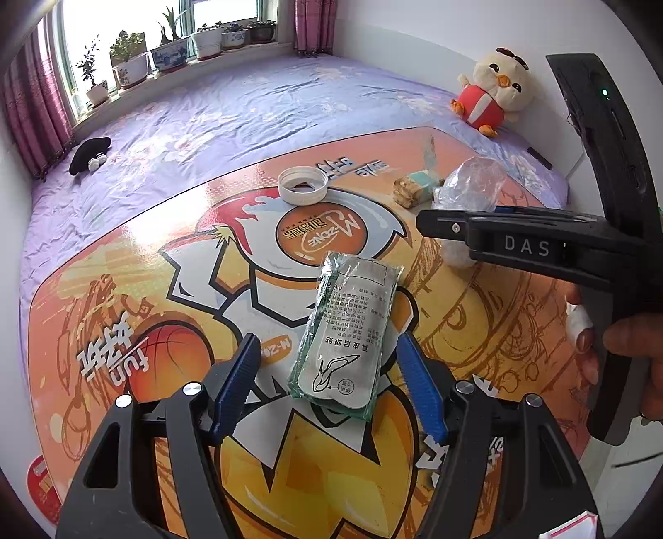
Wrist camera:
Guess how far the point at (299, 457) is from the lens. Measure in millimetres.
The depth is 94 millimetres.
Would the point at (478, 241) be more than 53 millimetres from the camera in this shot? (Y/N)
Y
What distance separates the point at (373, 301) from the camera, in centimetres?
Its depth is about 14 centimetres.
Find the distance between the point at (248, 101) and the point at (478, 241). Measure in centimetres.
Around 115 centimetres, point to point.
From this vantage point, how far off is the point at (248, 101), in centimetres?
Approximately 88 centimetres.
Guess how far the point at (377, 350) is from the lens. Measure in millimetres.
It's about 120 millimetres away.
